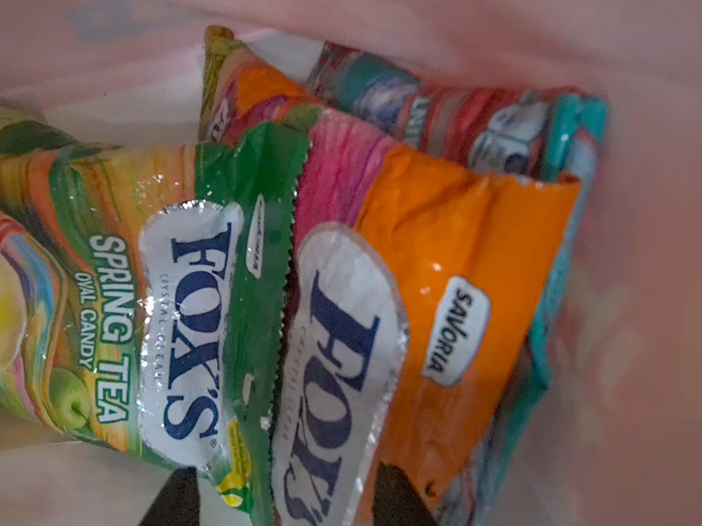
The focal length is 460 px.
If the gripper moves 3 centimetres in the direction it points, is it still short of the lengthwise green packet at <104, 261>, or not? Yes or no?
yes

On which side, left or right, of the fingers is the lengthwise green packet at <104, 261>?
left

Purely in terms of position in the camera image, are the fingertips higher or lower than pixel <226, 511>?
higher

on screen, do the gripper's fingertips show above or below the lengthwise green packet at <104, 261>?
below

